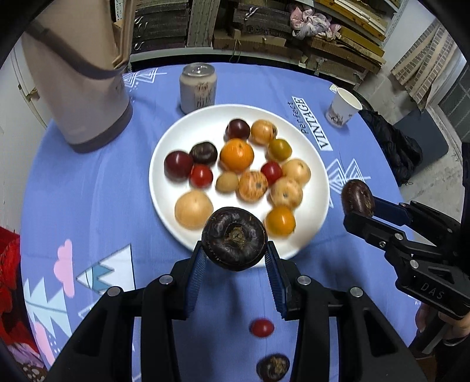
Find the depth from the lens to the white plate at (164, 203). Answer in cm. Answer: 20.7
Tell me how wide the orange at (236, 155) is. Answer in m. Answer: 0.044
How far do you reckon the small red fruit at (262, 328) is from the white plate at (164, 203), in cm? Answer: 19.1
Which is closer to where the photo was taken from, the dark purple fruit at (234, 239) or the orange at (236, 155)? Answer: dark purple fruit
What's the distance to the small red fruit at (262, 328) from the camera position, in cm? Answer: 17.3
